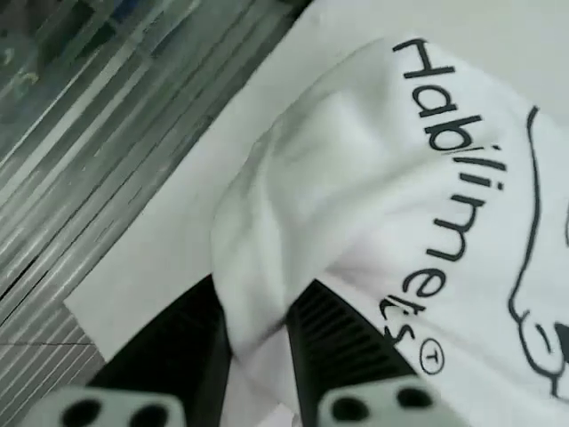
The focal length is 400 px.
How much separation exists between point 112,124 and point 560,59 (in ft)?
1.308

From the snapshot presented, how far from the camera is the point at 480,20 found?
0.346 metres

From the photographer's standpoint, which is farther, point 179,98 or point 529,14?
point 179,98

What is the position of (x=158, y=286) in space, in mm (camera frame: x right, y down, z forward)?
(-115, 67, 367)

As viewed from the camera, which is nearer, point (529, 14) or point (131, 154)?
point (529, 14)

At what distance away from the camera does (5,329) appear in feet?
1.278

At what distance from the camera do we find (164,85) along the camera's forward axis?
0.406m

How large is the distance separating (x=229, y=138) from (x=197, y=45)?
0.354 feet

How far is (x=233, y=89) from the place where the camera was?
0.414m

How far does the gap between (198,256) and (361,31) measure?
259 mm

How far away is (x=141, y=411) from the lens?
0.253 feet

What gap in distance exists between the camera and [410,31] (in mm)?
364

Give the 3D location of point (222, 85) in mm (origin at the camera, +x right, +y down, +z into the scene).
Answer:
(-63, -131, 412)

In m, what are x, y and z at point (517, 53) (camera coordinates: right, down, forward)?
(0.190, -0.130, 0.328)

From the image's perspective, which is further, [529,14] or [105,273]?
[105,273]

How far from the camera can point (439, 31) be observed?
1.164 ft

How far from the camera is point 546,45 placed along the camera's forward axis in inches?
12.73

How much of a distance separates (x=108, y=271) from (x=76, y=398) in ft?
1.107

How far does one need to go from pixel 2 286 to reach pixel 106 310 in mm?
102

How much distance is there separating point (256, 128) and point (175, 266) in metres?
0.150

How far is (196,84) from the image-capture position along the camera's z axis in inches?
16.28
